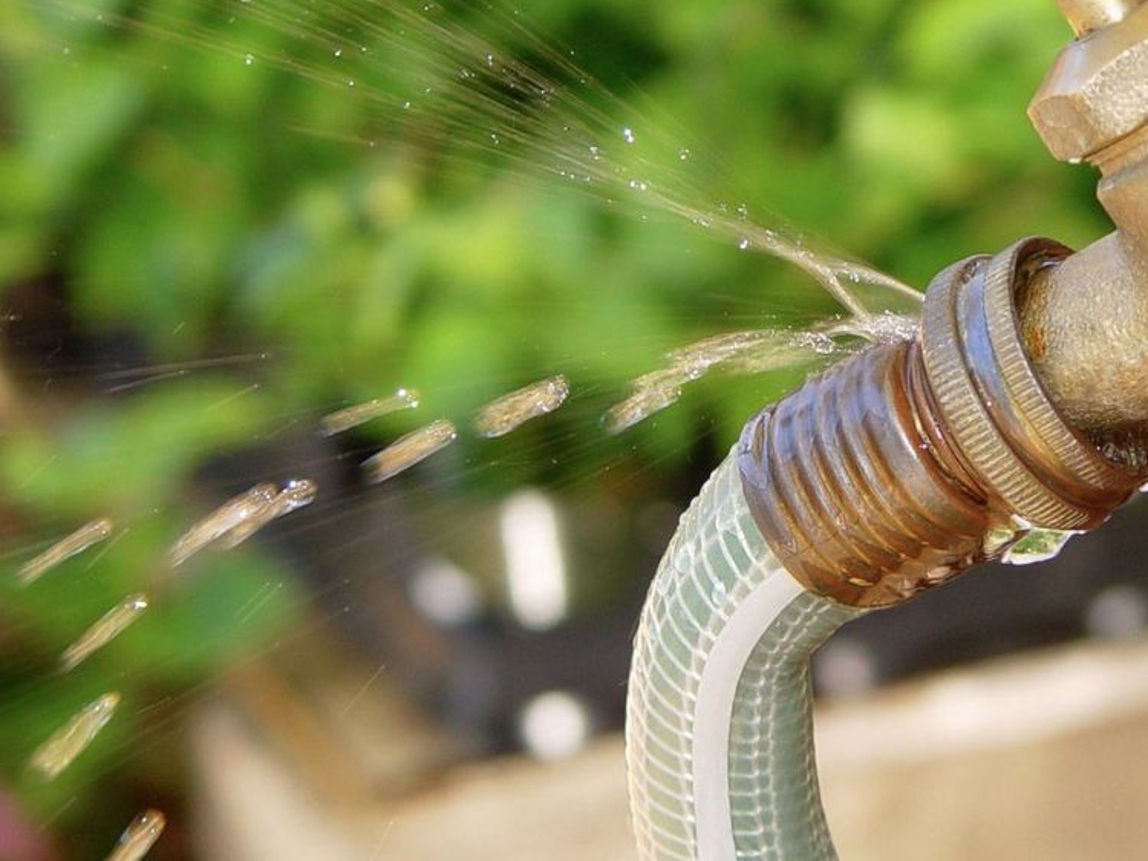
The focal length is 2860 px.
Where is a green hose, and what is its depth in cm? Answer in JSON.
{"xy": [727, 694], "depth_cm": 34.2}
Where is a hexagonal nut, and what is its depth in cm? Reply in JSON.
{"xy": [1145, 65], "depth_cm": 29.6}
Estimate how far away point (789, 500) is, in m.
0.323
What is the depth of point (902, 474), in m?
0.316
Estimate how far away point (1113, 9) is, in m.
0.300
